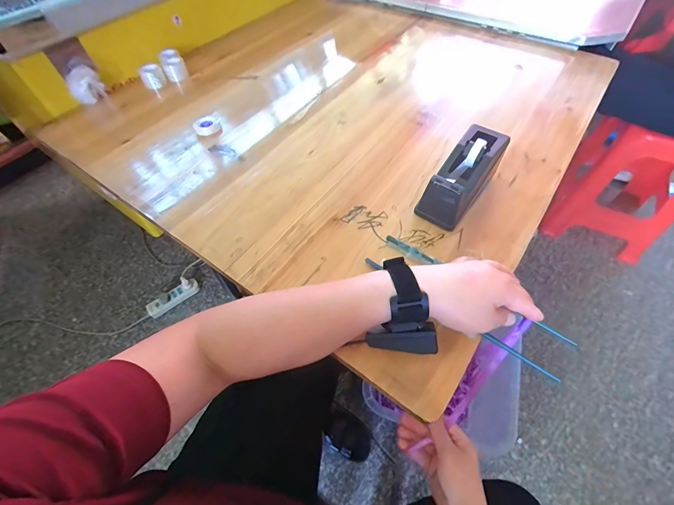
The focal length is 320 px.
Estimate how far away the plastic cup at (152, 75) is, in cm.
68.5
